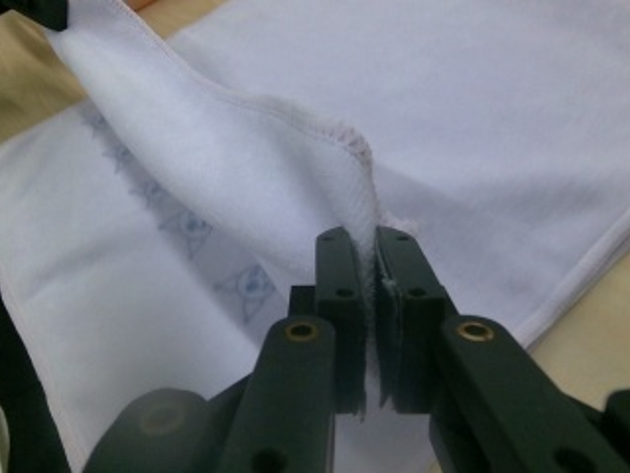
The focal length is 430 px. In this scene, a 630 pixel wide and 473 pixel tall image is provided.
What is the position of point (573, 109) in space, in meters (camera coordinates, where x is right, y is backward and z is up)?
(0.140, -0.227, 0.069)

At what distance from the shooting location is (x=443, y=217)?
0.206 meters

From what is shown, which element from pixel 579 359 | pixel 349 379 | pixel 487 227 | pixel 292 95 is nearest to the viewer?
pixel 349 379

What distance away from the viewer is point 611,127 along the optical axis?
214 millimetres

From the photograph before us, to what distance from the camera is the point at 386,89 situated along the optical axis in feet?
0.891

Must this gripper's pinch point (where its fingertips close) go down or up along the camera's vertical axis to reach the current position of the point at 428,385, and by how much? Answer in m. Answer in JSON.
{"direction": "down", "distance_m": 0.020}

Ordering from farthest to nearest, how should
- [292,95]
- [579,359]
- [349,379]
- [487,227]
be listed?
[292,95] → [487,227] → [579,359] → [349,379]

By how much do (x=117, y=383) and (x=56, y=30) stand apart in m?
0.233

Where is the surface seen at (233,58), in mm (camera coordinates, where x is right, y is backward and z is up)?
(-64, -336, 140)

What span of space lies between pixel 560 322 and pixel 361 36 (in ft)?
0.797

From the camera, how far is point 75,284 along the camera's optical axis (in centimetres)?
23.2

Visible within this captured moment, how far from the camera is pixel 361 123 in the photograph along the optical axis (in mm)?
259

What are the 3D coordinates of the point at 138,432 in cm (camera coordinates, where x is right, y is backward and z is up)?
(-2.1, -5.2, -2.4)

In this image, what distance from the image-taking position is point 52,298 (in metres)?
0.229

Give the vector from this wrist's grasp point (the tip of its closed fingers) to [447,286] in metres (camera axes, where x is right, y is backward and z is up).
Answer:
(0.046, -0.072, -0.015)

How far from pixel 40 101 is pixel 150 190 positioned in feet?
0.610

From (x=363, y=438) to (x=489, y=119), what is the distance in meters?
0.180

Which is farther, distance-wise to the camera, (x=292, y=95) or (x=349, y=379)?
(x=292, y=95)

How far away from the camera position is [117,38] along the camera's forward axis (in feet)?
0.820

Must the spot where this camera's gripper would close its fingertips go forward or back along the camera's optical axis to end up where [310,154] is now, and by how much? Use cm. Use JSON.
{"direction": "forward", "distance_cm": 2.5}

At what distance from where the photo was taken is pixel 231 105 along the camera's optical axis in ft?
0.590

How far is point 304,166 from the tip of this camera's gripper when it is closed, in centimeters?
4.2

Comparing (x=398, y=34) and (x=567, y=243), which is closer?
(x=567, y=243)

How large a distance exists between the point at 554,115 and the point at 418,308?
20.4cm

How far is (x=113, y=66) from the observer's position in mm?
245

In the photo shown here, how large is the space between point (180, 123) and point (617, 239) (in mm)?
200
